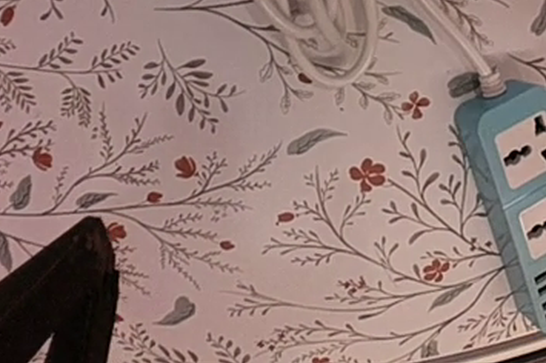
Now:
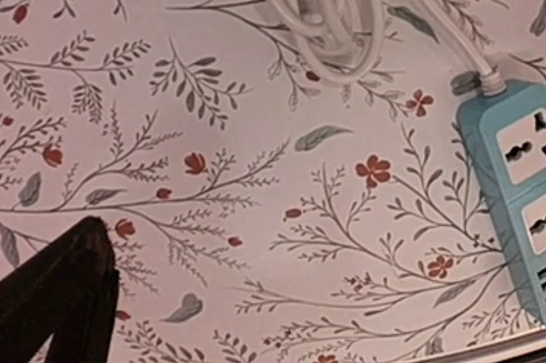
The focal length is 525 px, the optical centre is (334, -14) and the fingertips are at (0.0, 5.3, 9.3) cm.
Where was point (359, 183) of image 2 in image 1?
[353, 187]
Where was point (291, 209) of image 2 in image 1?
[283, 213]
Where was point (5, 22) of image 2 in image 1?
out of view
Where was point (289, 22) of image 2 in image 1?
[279, 24]
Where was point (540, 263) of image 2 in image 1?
[537, 268]
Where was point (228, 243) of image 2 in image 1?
[220, 247]
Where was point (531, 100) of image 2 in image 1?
[531, 103]
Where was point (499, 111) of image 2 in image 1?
[498, 114]
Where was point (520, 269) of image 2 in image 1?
[517, 273]
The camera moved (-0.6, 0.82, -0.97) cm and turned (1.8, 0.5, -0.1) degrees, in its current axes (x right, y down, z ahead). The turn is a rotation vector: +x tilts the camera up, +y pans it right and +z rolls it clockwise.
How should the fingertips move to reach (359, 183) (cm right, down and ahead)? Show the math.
Same point in image 1: (353, 187)
Lens distortion: small
Corrected for the turn = (353, 187) rotated by (-1.8, -0.5, 0.1) degrees = (348, 206)
Parallax in y = 206 - 183 = 23 px
Pixels from centre = 206 - (-14) = 220 px
Depth = (focal length × move down - pixels from centre × move ahead) / parallax = (525 × 0.82 - 220 × (-0.97)) / 23 = (430.5 - (-213.4)) / 23 = 643.9 / 23 = 28.0 cm
Right of the camera ≈ 1.4 cm
Down from the camera ≈ 11.0 cm
From the fingertips = (right, down, depth) - fingertips = (1.4, 11.0, 28.0) - (0.0, 5.3, 9.3) = (1.4, 5.7, 18.7) cm
Between the fingers? no
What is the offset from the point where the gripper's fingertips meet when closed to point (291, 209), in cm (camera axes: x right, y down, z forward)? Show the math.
Same point in image 1: (283, 213)
Lens distortion: significant, but it mostly cancels in the depth
Corrected for the turn = (283, 213) rotated by (-1.8, -0.5, 0.1) degrees = (277, 233)
Parallax in y = 233 - 209 = 24 px
Pixels from centre = 233 - (-14) = 247 px
Depth = (focal length × move down - pixels from centre × move ahead) / parallax = (525 × 0.82 - 247 × (-0.97)) / 24 = (430.5 - (-239.59)) / 24 = 670.09 / 24 = 27.9 cm
Right of the camera ≈ -2.5 cm
Down from the camera ≈ 12.7 cm
From the fingertips = (right, down, depth) - fingertips = (-2.5, 12.7, 27.9) - (0.0, 5.3, 9.3) = (-2.5, 7.4, 18.6) cm
Between the fingers? no
